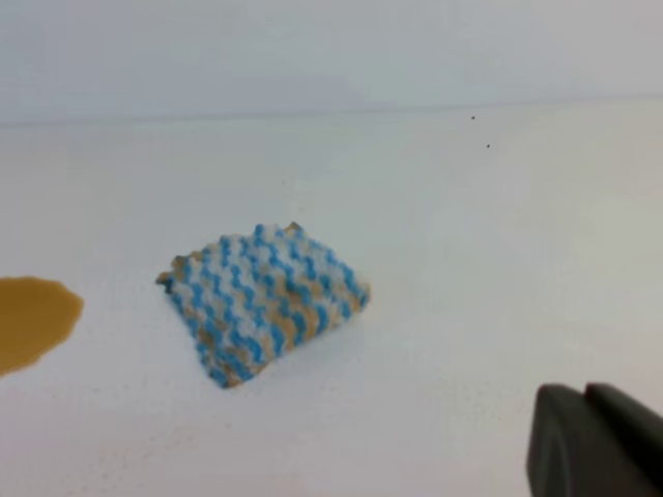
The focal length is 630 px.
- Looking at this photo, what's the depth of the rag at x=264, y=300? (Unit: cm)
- about 34.9 cm
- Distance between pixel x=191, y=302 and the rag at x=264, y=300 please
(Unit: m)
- about 0.045 m
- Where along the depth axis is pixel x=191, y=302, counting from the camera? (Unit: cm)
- about 36.0 cm
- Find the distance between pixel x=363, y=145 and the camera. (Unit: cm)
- about 51.6 cm
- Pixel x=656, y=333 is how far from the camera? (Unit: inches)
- about 14.0 in
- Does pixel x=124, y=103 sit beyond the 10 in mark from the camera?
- yes
